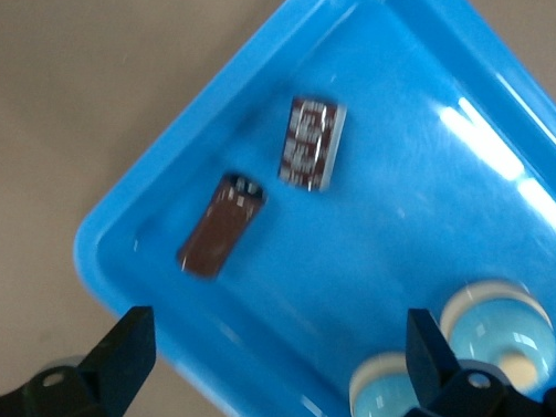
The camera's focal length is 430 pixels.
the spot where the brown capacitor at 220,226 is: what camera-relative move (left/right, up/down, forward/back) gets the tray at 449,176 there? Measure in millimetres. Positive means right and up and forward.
[-131, -28, -10]
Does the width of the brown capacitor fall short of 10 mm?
No.
